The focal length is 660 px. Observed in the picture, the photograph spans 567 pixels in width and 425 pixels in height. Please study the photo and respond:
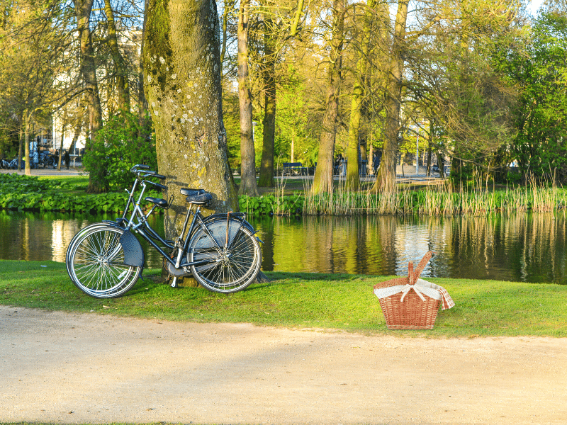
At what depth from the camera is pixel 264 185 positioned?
30.1 metres

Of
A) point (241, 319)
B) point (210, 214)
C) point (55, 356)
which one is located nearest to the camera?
point (55, 356)

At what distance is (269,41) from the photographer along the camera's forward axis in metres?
23.2

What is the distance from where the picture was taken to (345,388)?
14.4ft

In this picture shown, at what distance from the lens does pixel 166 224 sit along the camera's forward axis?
783 centimetres

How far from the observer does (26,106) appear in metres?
23.6

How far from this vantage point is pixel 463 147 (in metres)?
24.8

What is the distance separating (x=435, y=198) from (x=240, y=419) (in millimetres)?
20987

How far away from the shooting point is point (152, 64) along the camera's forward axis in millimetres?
7544

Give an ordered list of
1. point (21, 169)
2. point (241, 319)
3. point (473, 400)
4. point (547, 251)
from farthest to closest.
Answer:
point (21, 169) > point (547, 251) > point (241, 319) > point (473, 400)

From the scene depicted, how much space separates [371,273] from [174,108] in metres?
5.62

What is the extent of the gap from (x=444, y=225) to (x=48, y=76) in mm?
14746

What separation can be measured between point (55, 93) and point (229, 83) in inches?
388

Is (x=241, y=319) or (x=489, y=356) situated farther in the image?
(x=241, y=319)

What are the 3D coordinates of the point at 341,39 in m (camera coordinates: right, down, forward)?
(1.93, -5.72, 21.83)

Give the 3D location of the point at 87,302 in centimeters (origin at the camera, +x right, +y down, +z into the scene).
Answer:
(-212, 97, 722)

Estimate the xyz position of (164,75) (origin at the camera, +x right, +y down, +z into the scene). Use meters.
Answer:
(-1.34, -1.55, 7.51)

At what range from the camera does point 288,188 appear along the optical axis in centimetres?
2961

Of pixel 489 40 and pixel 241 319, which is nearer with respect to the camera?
pixel 241 319

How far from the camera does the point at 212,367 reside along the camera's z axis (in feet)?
16.1

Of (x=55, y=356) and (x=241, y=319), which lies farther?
(x=241, y=319)

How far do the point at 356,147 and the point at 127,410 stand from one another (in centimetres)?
2292

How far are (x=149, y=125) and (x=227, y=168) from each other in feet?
57.2
